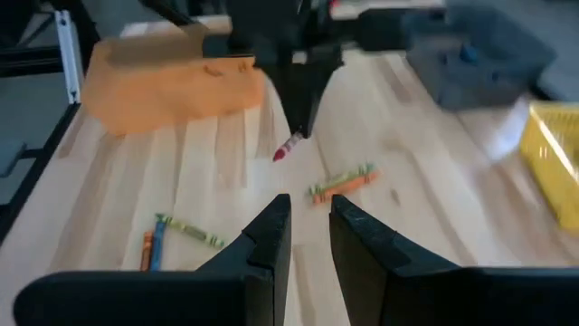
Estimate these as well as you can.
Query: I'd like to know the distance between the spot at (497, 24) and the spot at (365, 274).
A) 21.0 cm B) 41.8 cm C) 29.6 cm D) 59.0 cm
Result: D
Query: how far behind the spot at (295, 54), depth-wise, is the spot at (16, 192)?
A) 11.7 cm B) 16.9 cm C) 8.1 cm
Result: A
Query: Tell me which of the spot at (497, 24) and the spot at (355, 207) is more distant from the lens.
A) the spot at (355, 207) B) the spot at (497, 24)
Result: B
